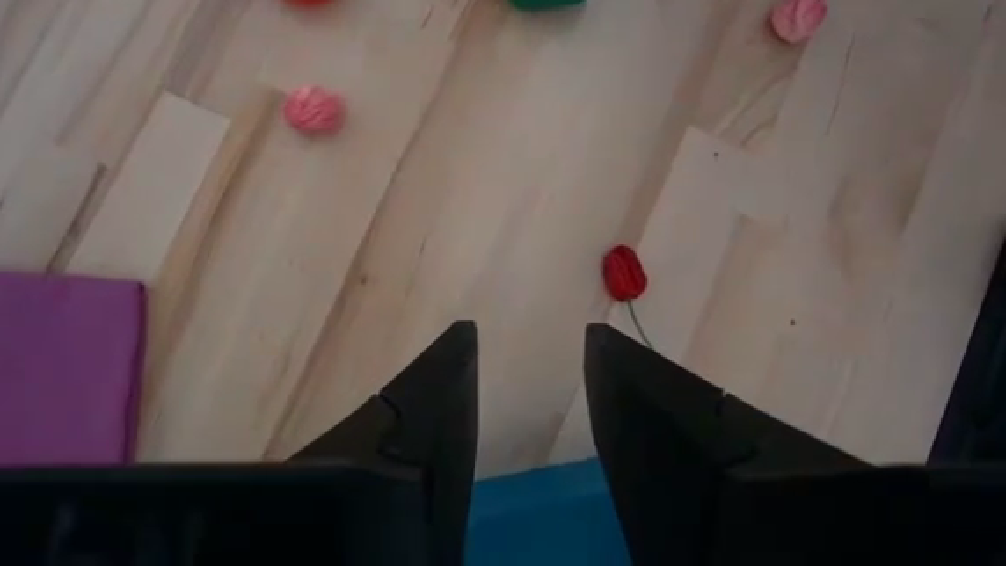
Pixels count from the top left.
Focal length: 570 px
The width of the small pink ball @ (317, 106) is 3.2 cm.
